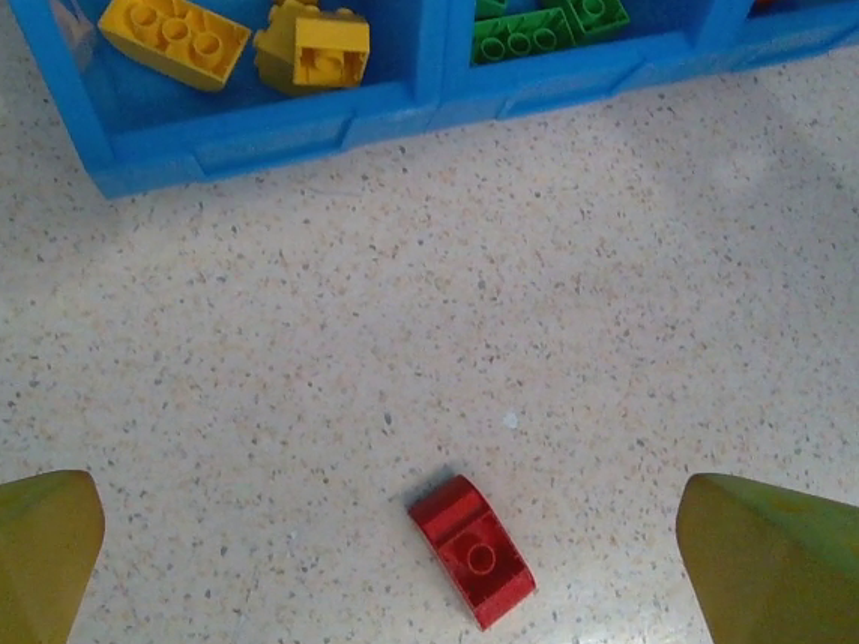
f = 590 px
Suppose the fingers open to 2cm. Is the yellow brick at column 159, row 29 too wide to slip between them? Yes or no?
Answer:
Yes
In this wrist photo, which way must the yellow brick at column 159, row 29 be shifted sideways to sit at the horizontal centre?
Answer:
right
